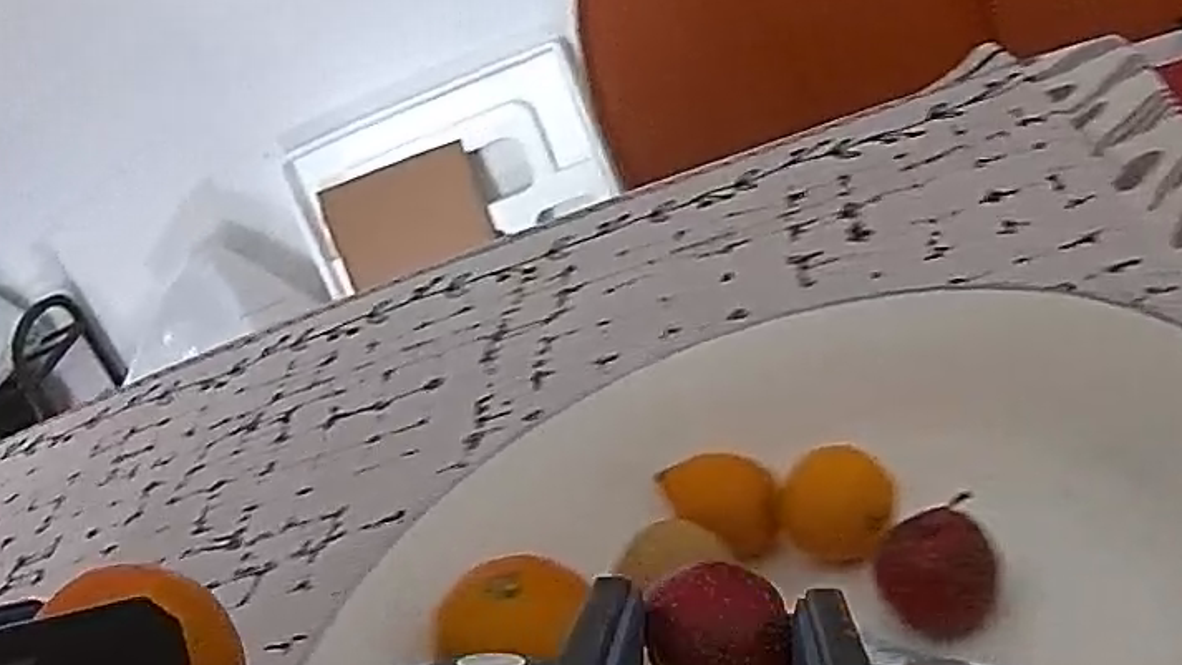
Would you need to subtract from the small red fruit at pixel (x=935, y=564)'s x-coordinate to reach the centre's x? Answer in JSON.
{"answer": "yes"}
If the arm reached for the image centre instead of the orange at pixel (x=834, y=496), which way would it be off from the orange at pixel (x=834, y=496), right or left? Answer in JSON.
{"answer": "left"}
